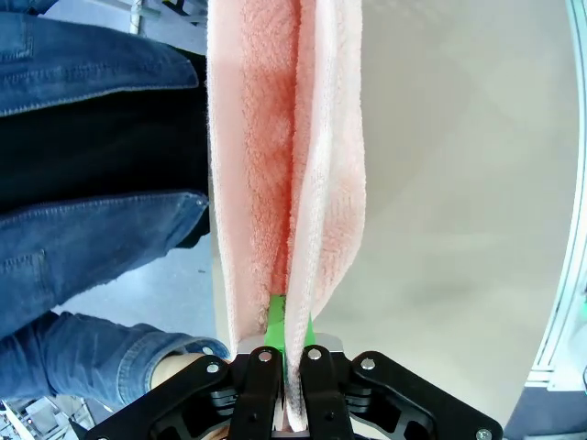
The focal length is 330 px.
does the surface at (387, 60) exceed 32cm in distance from the camera
Answer: Yes.
Going by depth from the camera, is the surface at (562, 143) the nearer one relative to the surface at (560, 382)?
Answer: Yes.
Which object lies further away from the lens, the surface at (111, 170) or the surface at (157, 266)? Tell me briefly.
Answer: The surface at (157, 266) sits farther back.
